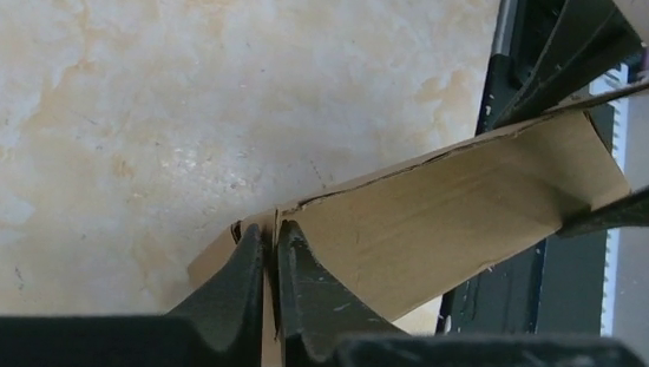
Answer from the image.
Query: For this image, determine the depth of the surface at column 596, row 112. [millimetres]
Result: 418
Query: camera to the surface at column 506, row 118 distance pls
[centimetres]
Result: 22.3
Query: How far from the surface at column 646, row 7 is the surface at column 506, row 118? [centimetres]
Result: 14.1
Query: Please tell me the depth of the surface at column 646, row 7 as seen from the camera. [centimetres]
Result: 8.5
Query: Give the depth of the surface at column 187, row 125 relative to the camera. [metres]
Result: 0.284
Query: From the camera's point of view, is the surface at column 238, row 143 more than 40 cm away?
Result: No.
